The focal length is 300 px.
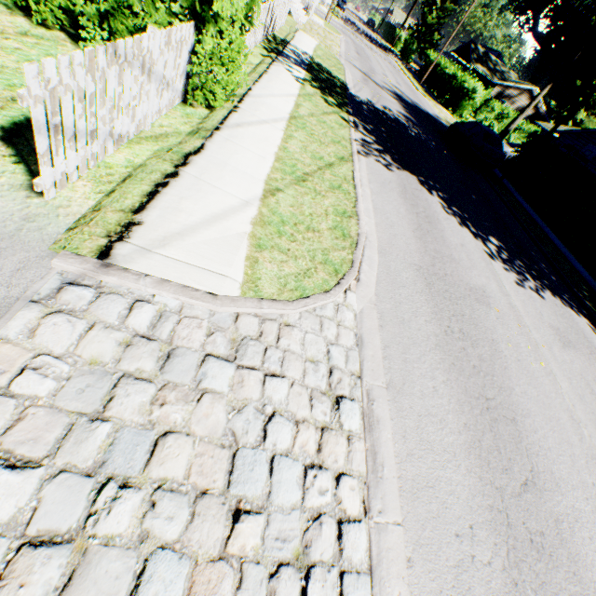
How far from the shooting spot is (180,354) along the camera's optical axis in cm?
271

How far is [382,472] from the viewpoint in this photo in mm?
2918

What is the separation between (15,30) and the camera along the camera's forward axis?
4734 millimetres

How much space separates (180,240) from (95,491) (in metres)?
2.48

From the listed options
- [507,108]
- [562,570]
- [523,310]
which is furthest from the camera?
[507,108]

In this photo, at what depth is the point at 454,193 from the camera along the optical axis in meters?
11.2

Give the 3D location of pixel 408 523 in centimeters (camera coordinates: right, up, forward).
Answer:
(101, -207, 273)

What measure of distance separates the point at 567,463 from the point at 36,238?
7253 millimetres

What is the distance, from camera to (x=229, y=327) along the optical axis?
312 centimetres

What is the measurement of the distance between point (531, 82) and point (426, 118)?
67.7 m

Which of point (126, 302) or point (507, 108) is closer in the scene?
point (126, 302)

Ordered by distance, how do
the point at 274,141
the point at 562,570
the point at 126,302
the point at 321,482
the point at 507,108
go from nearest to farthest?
the point at 321,482
the point at 126,302
the point at 562,570
the point at 274,141
the point at 507,108

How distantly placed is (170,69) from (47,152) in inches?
115

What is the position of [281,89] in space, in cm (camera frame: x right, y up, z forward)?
(-49, 623, 891)

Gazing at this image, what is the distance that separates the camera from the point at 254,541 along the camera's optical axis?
2137 millimetres

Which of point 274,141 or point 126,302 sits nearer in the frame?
point 126,302

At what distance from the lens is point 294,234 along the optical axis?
15.1 ft

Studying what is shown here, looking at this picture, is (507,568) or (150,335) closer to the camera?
(150,335)

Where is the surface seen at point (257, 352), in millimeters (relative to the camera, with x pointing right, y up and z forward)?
(-420, -565, 3088)

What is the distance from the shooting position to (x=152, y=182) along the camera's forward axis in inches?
152

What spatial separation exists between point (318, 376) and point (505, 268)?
792 centimetres

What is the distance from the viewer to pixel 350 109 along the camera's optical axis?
448 inches

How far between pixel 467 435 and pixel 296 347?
2497 millimetres
